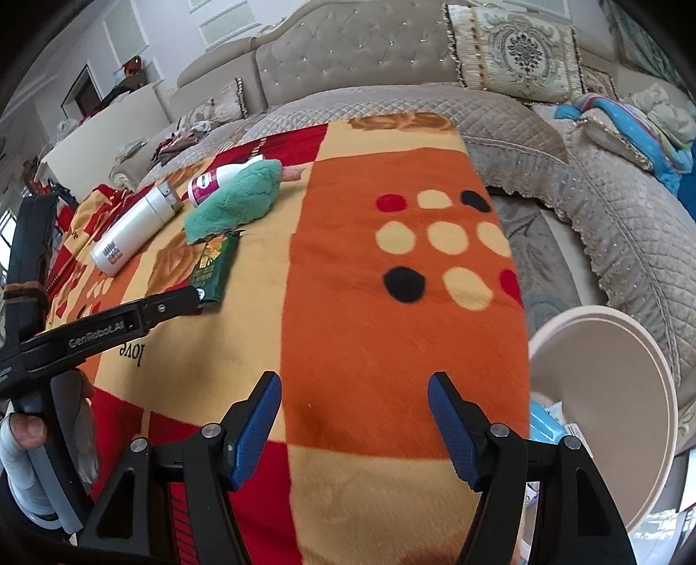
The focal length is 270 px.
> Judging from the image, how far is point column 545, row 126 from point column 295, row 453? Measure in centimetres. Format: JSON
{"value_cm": 117.4}
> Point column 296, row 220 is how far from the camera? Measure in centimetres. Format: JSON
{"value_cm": 24.4}
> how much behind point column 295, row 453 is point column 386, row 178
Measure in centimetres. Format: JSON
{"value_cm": 12.4}
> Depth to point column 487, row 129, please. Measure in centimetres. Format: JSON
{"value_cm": 67.6}
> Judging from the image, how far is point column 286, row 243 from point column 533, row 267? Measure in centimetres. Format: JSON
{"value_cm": 82.5}
